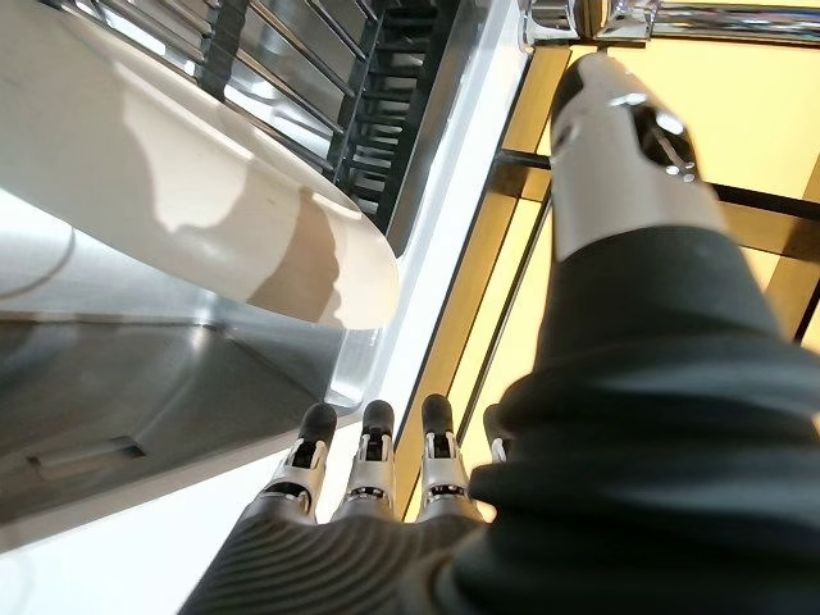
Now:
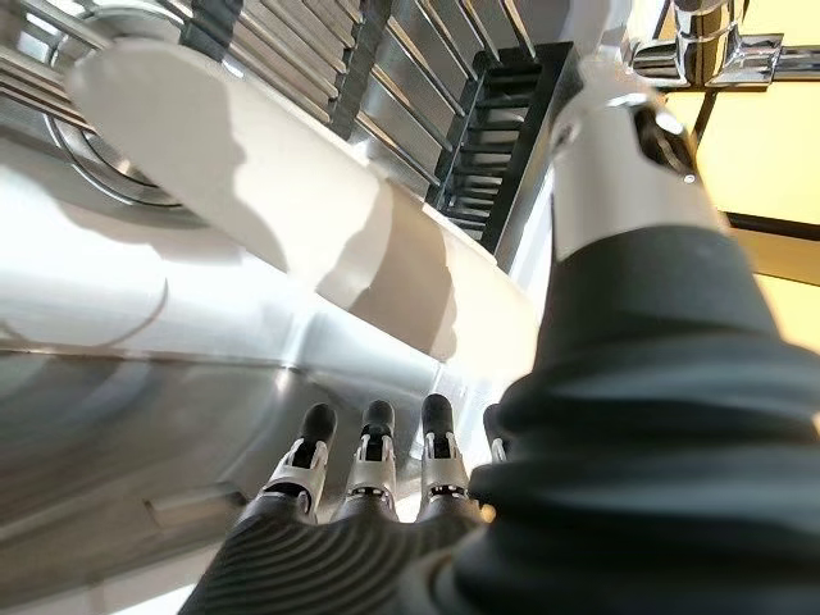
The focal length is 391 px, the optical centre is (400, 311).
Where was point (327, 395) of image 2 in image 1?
[244, 351]
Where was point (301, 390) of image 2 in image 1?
[218, 347]
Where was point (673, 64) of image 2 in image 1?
[564, 15]
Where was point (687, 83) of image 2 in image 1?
[577, 36]
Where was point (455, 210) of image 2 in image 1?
[359, 160]
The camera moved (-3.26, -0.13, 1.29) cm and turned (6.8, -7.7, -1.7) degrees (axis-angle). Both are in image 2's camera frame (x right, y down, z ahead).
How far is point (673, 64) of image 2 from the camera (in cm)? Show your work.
Match in image 1: (564, 15)
Lens distortion: small
Corrected for the turn = (564, 15) rotated by (-6.8, 7.7, 1.7) degrees = (622, 71)
Disparity in x = 622 − 673 = -51 px
Pixels from centre = 622 − 400 = 222 px
Depth = (focal length × move right − pixels from centre × move ahead) / disparity = (391 × (-3.26) − 222 × 1.29) / (-51) = (-1274.66 − 286.38) / (-51) = -1561.04 / (-51) = 30.6 cm
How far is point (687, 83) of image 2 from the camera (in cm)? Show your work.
Match in image 1: (577, 36)
Lens distortion: small
Corrected for the turn = (577, 36) rotated by (-6.8, 7.7, 1.7) degrees = (636, 90)
Disparity in x = 636 − 687 = -51 px
Pixels from centre = 636 − 400 = 236 px
Depth = (focal length × move right − pixels from centre × move ahead) / disparity = (391 × (-3.26) − 236 × 1.29) / (-51) = (-1274.66 − 304.44) / (-51) = -1579.1 / (-51) = 31.0 cm
